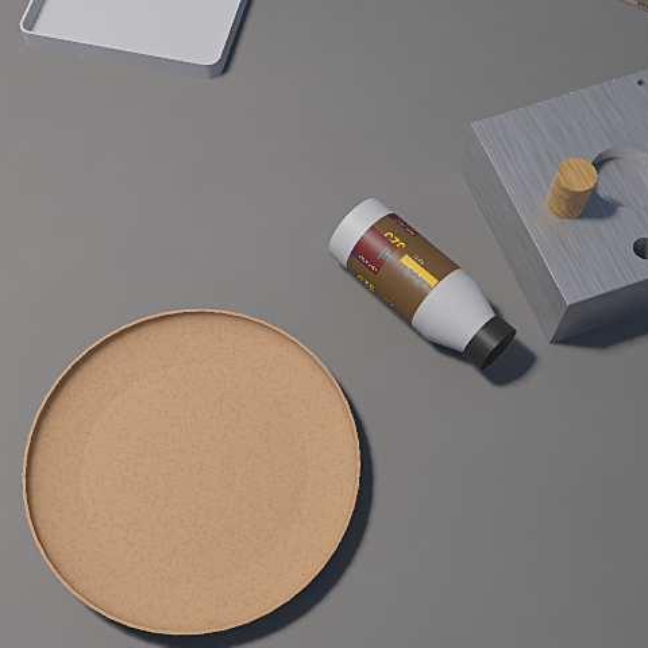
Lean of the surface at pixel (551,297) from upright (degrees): 0
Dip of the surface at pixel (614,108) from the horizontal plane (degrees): 0
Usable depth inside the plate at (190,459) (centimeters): 1.5
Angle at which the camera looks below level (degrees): 64
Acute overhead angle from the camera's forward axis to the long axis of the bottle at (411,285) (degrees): 45
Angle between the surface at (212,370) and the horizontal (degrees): 1
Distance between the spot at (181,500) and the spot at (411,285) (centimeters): 17.4
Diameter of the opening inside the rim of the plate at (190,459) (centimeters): 18.0
